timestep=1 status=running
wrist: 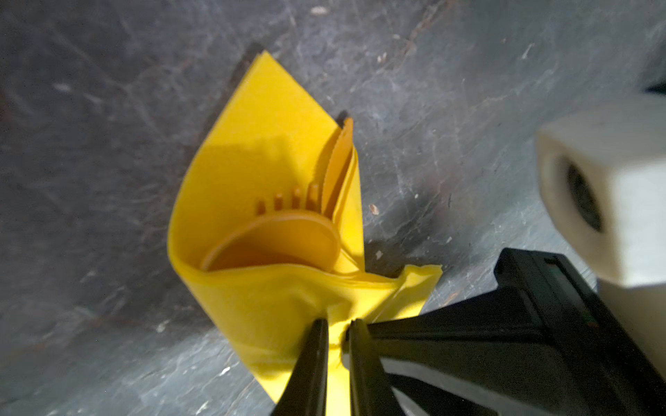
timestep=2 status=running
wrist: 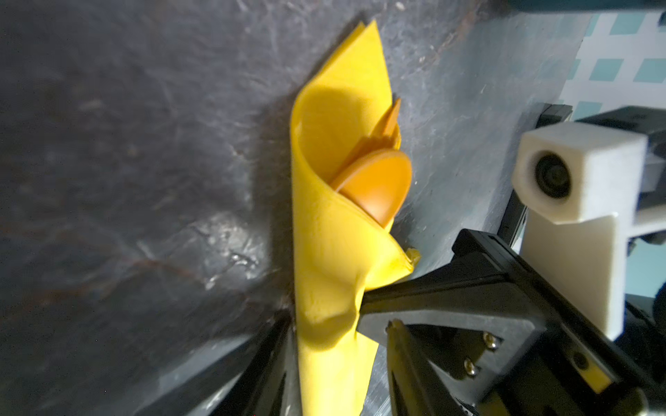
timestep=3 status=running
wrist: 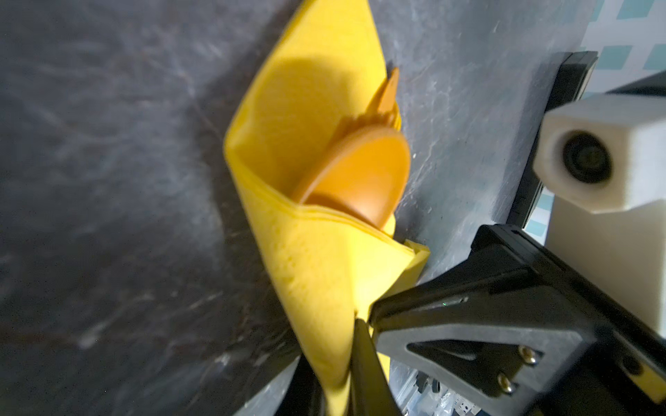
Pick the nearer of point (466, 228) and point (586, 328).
Point (586, 328).
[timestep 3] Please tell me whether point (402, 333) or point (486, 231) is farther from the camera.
Point (486, 231).
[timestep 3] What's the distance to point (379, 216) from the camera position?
87 mm.
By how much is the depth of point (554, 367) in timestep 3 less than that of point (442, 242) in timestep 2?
113 mm.
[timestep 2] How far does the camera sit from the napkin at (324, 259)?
80 mm.
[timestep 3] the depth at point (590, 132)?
78 mm.
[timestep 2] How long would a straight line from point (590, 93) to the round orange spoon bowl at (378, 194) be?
548 mm.
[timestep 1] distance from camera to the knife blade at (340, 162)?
81 mm.
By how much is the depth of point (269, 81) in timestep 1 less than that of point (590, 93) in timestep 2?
333 mm.
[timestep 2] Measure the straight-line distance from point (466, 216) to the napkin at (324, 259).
203 mm.
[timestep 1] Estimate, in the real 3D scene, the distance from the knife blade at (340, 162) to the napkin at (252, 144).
29 mm.
